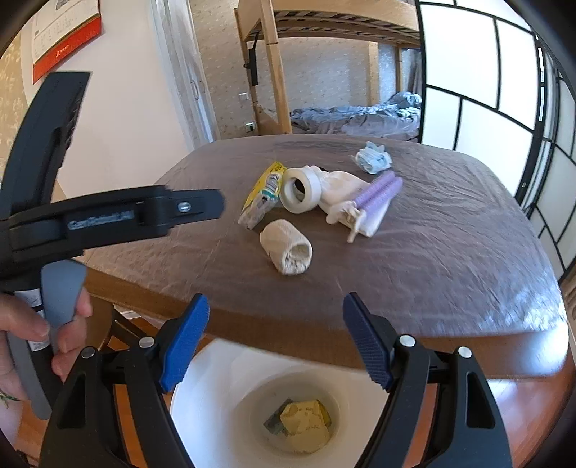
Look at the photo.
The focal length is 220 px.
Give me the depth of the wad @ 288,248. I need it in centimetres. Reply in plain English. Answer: Roughly 18.0 centimetres.
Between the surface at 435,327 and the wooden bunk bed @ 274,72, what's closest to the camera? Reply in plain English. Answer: The closer one is the surface at 435,327.
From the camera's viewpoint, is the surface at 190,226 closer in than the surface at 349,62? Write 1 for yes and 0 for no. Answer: 1
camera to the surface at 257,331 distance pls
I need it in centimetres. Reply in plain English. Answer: Somewhere near 16.8 centimetres.
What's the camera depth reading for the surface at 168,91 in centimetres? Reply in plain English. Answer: Somewhere near 45.7 centimetres.
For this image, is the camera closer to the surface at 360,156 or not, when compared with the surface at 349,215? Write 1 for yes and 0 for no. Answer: 0
